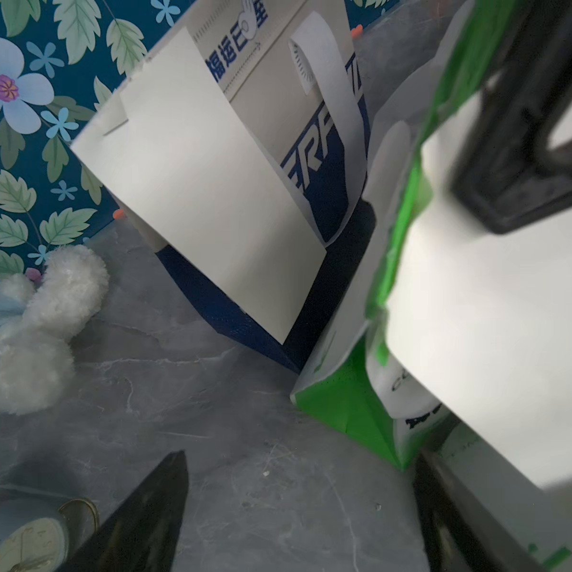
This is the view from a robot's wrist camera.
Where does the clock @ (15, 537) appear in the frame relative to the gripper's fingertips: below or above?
below

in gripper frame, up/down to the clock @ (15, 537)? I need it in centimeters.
down: 20.0 cm

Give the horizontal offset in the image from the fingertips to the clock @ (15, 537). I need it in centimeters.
left: 23.8 cm

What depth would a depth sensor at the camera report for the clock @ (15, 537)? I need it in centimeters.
26.1 cm

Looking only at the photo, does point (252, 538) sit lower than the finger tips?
yes

